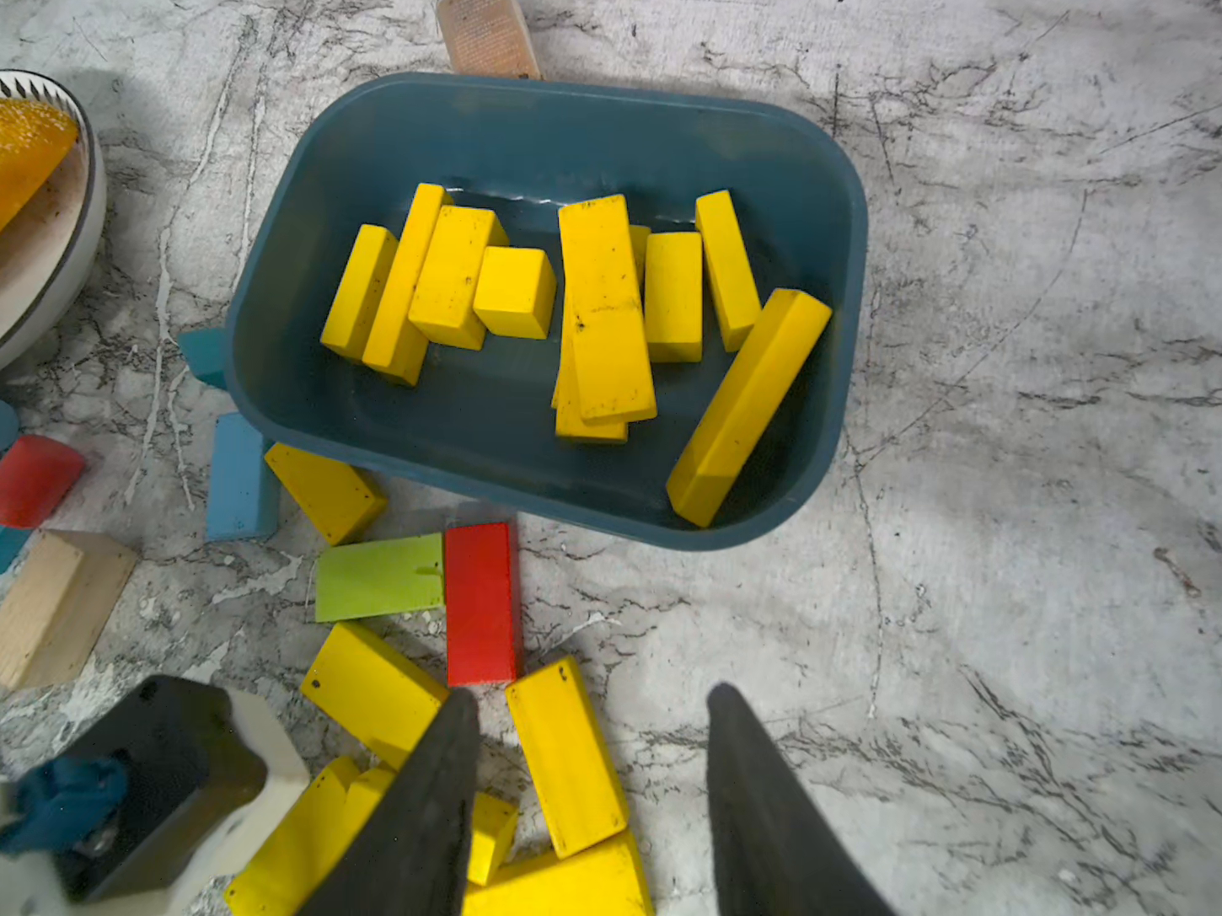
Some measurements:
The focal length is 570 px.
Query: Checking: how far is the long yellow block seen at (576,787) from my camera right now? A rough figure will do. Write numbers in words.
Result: twenty-two centimetres
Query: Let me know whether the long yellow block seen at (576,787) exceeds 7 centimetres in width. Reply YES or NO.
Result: NO
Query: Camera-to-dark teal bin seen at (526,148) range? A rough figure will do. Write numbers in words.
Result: twenty-seven centimetres
